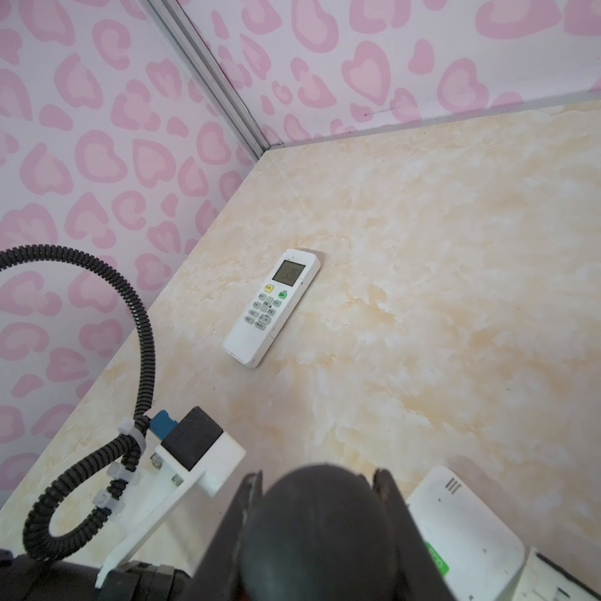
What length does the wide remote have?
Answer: Around 0.130 m long.
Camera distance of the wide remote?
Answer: About 0.354 m.
